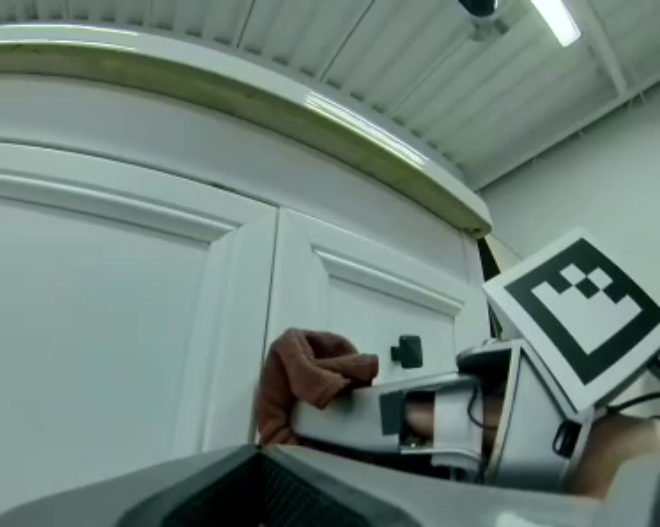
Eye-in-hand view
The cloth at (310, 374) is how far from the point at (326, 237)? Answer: 5.5 in
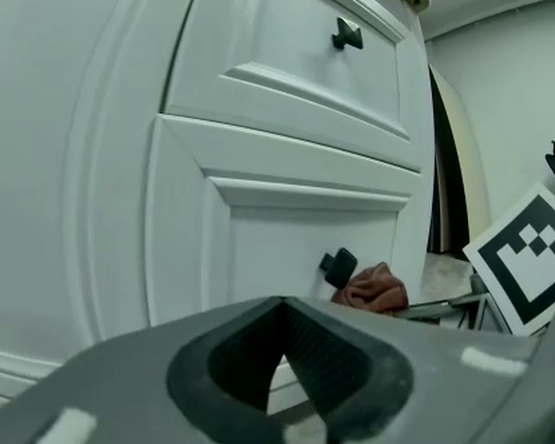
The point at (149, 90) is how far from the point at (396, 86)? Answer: 10.4 in
